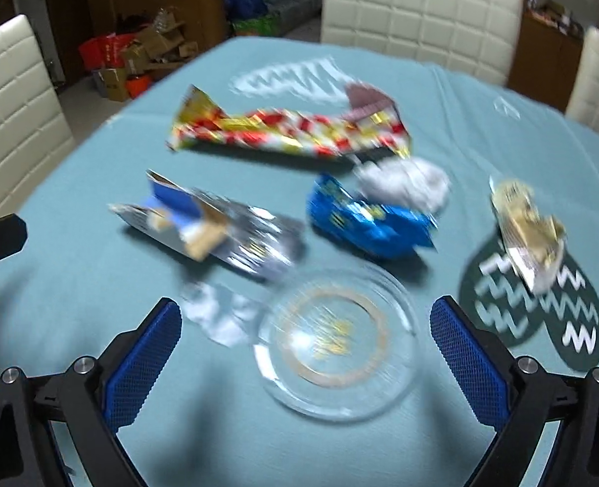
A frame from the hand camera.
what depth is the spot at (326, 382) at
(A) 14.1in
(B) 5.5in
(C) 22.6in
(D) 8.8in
(B) 5.5in
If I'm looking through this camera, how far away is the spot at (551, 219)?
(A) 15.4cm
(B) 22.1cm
(A) 15.4cm
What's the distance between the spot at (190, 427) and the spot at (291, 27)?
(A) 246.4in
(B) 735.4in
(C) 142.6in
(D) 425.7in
(C) 142.6in
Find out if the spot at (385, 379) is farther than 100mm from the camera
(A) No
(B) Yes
(B) Yes
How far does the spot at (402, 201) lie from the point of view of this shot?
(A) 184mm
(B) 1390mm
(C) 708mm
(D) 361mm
(A) 184mm
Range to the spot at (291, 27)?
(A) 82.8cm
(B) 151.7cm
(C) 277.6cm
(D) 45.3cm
(C) 277.6cm
